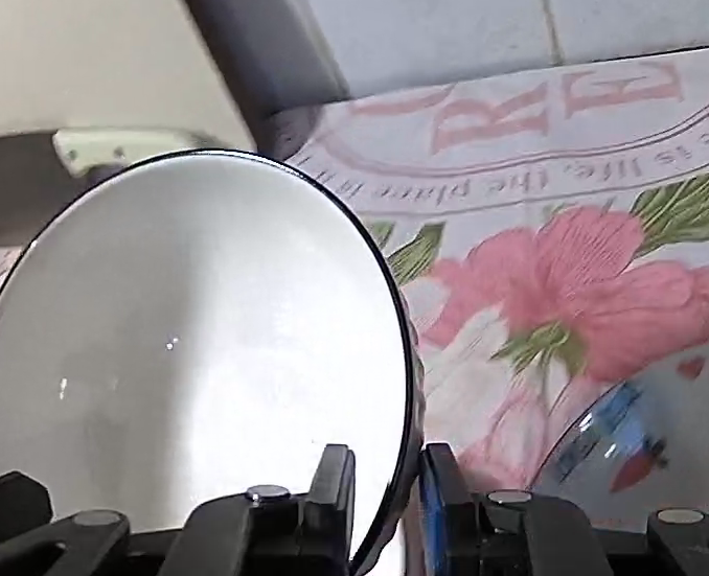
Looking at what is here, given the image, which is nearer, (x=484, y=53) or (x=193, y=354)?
(x=193, y=354)

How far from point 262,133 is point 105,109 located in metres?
0.110

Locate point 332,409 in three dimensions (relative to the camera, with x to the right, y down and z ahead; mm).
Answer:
(-5, 27, 171)

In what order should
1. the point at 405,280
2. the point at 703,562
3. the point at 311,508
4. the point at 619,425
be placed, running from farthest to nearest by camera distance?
the point at 405,280 → the point at 619,425 → the point at 311,508 → the point at 703,562

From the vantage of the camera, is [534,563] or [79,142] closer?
[534,563]

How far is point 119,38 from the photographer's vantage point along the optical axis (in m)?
0.459

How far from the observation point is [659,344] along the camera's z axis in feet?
1.134

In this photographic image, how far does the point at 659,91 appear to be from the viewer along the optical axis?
442 millimetres

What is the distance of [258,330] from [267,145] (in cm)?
35.0

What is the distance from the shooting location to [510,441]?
34.6 cm

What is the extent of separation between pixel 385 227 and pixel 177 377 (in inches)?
10.76

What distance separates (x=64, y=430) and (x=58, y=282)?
3.6cm

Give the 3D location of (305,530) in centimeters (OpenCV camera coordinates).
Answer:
(-0.7, 3.3, 10.3)

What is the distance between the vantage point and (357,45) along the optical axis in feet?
1.659

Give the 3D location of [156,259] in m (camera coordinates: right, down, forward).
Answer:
(-0.048, -0.007, 0.185)

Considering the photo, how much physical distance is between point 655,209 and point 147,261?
0.970ft

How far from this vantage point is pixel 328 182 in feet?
1.617

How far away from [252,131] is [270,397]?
349 mm

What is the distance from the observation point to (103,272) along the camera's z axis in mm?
184

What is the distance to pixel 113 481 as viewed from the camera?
0.185 m

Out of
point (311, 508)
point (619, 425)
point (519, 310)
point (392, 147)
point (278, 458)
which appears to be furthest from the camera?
point (392, 147)

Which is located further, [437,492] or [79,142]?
[79,142]

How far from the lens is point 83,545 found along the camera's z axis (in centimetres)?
8.4
